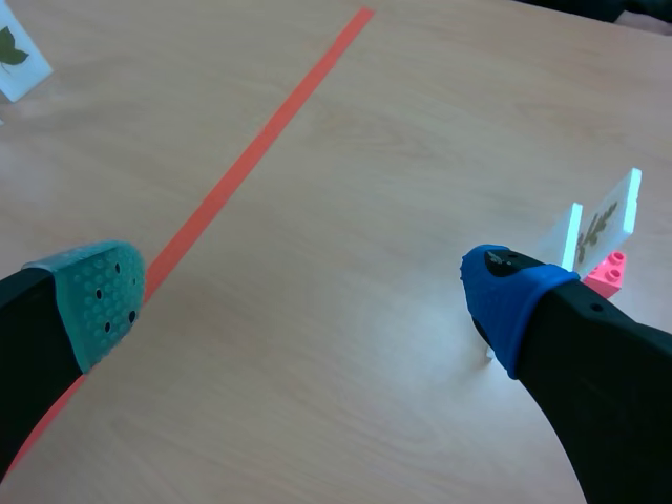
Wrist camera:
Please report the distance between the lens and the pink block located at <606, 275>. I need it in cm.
Around 30.9 cm

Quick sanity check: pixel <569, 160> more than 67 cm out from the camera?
Nope

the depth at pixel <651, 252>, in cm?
Around 34.2 cm

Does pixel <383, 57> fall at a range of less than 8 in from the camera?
Nope

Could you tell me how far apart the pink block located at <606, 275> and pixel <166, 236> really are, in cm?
Around 36.5 cm

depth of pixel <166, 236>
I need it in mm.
Around 368 mm

